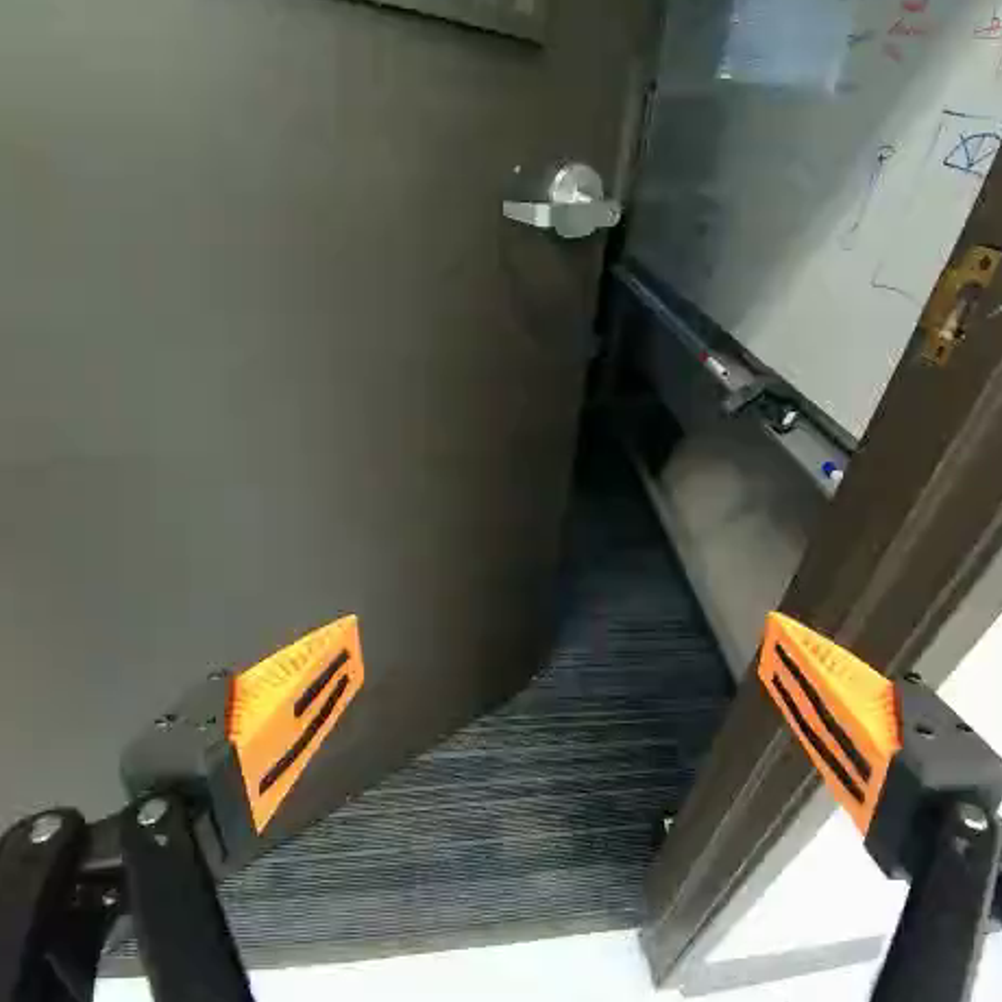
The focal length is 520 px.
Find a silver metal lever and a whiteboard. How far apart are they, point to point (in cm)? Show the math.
Silver metal lever: at (573, 210), depth ≈ 60.0 cm
Whiteboard: at (835, 105), depth ≈ 87.5 cm
Offset in the image plane ≈ 57.3 cm
Depth offset = 87.5 - 60.0 = 27.5 cm
Straight-line distance = √(offset in the image plane² + depth offset²) = √(57.3² + 27.5²) = 63.6 cm
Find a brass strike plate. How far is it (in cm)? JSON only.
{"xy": [957, 292], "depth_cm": 31.8}
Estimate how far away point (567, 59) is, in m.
0.565
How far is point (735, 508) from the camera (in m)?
1.447
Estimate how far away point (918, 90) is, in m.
0.709
